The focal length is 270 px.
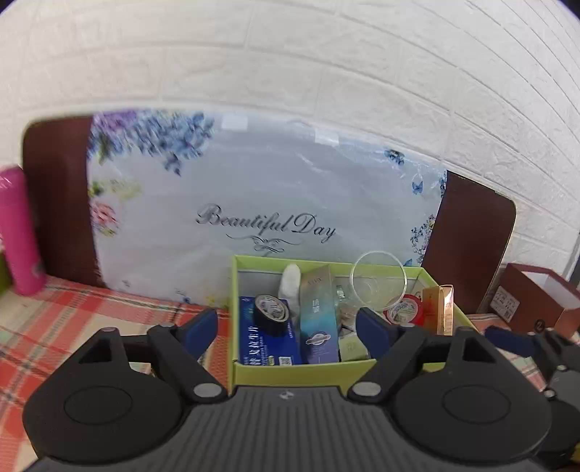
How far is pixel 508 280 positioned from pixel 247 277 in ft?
1.704

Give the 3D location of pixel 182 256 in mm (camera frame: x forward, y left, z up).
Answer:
(337, 136, -14)

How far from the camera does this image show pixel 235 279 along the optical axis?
278mm

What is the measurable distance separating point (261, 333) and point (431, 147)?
33.3 centimetres

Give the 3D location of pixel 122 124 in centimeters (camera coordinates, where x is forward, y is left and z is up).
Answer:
(25.9, 19.8, 14.7)

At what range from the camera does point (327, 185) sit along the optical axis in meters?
0.316

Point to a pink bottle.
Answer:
(18,232)

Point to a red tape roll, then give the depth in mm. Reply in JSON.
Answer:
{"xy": [404, 313], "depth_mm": 267}

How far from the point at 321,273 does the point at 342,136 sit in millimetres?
168

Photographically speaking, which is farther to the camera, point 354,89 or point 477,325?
point 477,325

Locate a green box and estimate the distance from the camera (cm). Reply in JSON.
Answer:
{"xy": [290, 374], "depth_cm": 19.3}

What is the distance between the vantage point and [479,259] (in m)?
0.392

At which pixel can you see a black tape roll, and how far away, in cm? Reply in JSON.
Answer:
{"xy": [271, 309], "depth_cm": 25.3}

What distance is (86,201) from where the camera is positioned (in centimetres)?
28.8

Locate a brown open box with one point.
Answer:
(533, 294)

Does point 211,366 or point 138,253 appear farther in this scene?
point 138,253

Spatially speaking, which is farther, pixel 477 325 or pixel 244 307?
pixel 477 325

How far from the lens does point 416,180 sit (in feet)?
1.059

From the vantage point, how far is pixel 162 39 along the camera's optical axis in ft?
0.773

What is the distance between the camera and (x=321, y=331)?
25.0cm

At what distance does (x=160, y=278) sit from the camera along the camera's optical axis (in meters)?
0.349

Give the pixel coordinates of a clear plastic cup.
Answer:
(379, 285)

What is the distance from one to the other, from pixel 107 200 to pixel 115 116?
4.27 inches
